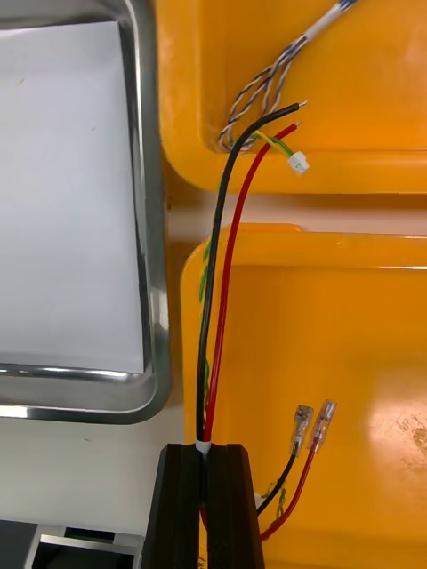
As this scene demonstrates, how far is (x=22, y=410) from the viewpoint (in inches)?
9.25

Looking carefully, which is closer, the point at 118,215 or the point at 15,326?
the point at 118,215

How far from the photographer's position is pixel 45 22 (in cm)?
18.7

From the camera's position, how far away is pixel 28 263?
0.768ft

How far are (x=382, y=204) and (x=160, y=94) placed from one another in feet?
0.45

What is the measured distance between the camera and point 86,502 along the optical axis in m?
0.30

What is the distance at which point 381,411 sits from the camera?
238 millimetres

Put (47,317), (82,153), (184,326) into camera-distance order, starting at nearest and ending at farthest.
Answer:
(184,326), (82,153), (47,317)

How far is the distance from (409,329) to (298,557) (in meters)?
0.21

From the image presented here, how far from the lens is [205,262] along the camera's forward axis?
15.1 cm

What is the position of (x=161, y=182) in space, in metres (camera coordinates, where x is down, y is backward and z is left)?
(-0.053, -0.182, 0.023)

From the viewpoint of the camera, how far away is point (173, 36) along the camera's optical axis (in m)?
0.13

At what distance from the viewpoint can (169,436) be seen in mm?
267

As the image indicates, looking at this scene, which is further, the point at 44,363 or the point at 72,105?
the point at 44,363

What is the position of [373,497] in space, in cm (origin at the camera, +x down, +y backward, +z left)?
(15.9, -25.9, -12.5)

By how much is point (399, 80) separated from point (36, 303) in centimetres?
25.7

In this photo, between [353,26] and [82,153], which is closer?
[353,26]

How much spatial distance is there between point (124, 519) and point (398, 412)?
0.789 feet

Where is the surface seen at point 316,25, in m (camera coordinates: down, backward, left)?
(-0.129, -0.172, -0.055)

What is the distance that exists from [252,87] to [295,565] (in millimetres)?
354

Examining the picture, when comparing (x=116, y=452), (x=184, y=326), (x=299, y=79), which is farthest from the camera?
(x=116, y=452)

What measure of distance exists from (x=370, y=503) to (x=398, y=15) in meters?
0.31

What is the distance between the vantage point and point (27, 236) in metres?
0.23
